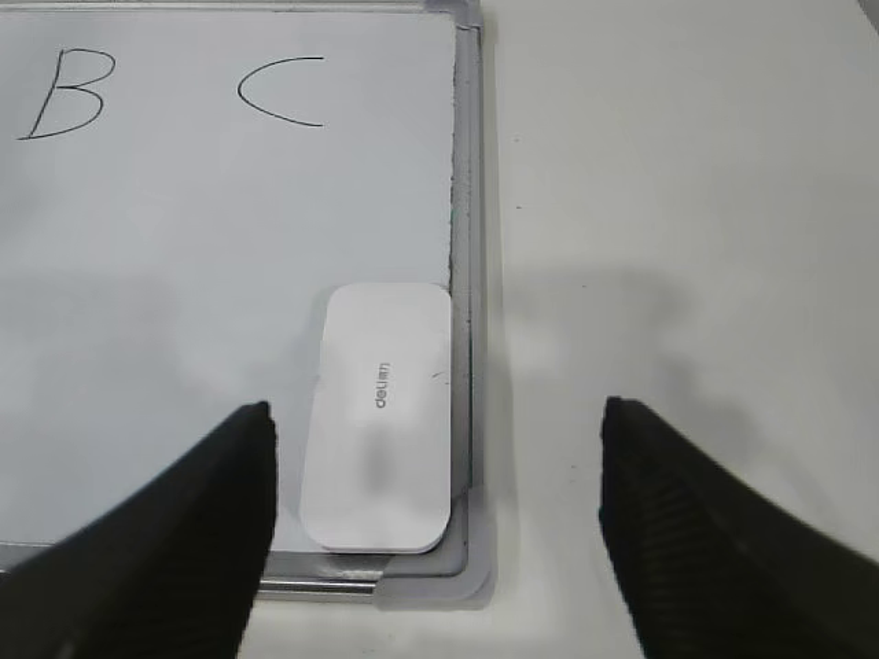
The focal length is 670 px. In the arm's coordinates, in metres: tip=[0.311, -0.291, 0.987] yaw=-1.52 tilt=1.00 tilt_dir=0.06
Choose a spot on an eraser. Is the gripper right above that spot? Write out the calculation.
Eraser: pixel (381, 413)
Going straight down, the gripper lands at: (432, 616)
Error right in the image ≈ -0.022 m
Error up in the image ≈ 0.076 m
Image right, in the arm's axes = (cos(yaw), sin(yaw)) = (cos(-1.52), sin(-1.52)) = (0.051, -0.999)
Image up, in the arm's axes = (-sin(yaw), cos(yaw)) = (0.999, 0.051)
Move = error right × image right + error up × image up = -0.022 × (0.051, -0.999) + 0.076 × (0.999, 0.051) = (0.075, 0.026) m
New position = tip + move = (0.311, -0.291) + (0.075, 0.026) = (0.386, -0.265) m
Distance to move = √(0.075² + 0.026²) = 0.079 m
Lined up (within 0.02 m)? 0.079 ≥ 0.02, so no
